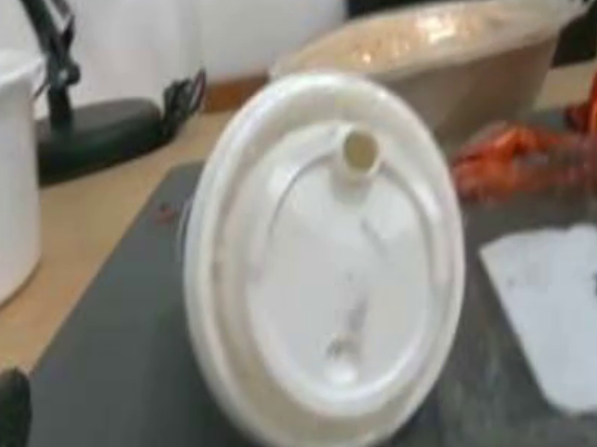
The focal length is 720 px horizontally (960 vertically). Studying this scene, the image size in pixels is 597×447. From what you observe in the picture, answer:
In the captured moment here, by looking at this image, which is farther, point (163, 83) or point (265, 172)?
point (163, 83)

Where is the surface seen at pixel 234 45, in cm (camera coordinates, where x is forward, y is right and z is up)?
(77.1, -6.7, 13.9)

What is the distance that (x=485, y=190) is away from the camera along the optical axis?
0.40 m

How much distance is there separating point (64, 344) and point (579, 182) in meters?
0.27

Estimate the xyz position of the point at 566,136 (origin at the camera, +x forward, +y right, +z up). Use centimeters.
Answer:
(39.0, 14.0, 3.3)

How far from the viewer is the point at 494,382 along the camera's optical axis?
0.816 ft

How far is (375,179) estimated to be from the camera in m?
0.22

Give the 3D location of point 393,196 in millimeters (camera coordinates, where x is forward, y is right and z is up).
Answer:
(221, 28, 6)

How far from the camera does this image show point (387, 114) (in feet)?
0.73

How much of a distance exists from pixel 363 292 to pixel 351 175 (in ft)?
0.09

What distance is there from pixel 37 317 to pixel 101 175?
0.24 meters

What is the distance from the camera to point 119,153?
2.063ft

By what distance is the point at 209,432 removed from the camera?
0.26 meters

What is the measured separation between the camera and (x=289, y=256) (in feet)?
0.70

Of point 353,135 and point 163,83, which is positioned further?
point 163,83

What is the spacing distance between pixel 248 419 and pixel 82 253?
272 mm

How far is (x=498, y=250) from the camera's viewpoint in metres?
0.33

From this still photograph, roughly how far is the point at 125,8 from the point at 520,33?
0.51 m

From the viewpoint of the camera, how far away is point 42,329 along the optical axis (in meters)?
0.37

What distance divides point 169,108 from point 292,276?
19.86 inches
